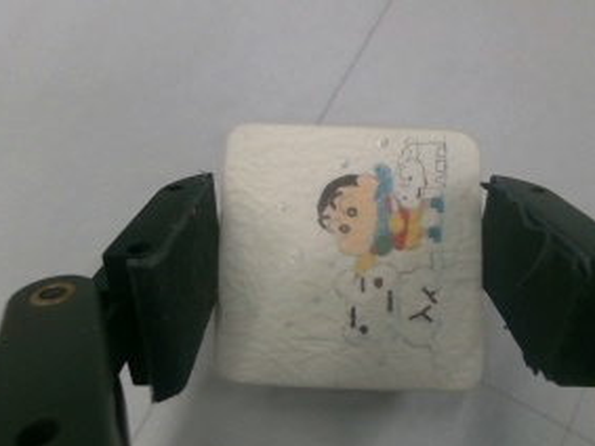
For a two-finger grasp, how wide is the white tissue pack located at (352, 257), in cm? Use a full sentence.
Measured across, the white tissue pack located at (352, 257) comes to 5.4 centimetres.
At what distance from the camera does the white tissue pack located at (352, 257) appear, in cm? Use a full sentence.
The white tissue pack located at (352, 257) sits 9.2 centimetres from the camera.
